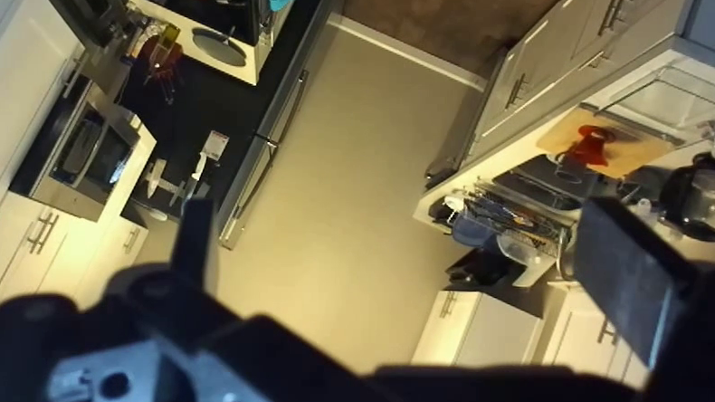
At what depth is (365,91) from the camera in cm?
452.9

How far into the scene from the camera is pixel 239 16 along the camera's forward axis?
2.475 m

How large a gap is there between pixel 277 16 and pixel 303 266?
81.56 inches

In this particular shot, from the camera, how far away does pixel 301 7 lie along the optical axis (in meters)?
3.574

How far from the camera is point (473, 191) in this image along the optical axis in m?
3.796

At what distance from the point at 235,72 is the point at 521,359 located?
2.135 m

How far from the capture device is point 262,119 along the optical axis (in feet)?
11.884

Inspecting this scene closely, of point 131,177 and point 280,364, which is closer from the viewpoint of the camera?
point 280,364

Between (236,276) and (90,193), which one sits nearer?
(90,193)

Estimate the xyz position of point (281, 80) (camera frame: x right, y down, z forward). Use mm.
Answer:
(-423, -665, 3596)

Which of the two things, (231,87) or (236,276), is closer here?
(231,87)

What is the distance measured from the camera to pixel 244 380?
8.6cm

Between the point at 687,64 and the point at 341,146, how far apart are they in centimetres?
294.1

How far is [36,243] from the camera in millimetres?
2366

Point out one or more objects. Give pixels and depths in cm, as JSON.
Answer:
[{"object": "pale wall", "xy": [363, 198], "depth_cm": 448.5}]

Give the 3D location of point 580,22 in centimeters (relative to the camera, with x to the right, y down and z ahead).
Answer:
(84.5, -68.9, 263.3)

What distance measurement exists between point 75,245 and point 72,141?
1000 mm

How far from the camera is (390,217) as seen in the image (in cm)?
451.4
